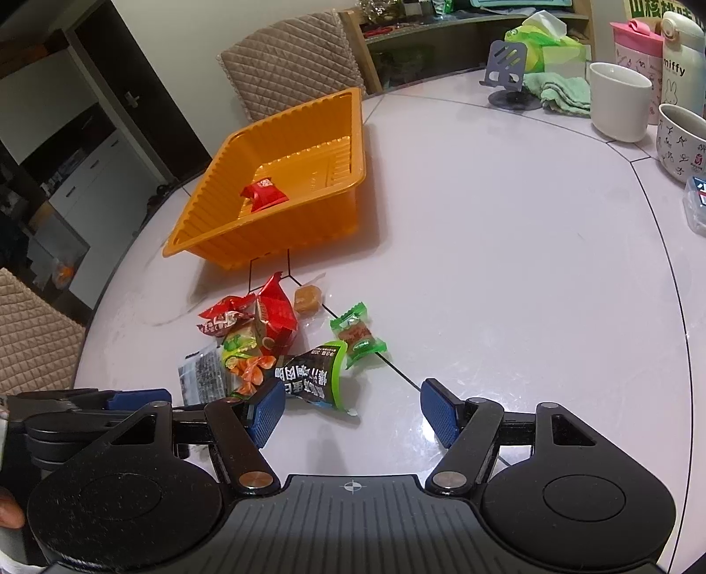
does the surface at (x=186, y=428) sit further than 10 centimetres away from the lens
no
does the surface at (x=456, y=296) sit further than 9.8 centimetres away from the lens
yes
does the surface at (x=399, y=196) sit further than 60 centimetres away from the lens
no
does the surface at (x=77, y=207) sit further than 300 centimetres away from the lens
no
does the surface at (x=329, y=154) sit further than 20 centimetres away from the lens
yes
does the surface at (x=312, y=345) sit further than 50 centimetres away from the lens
no
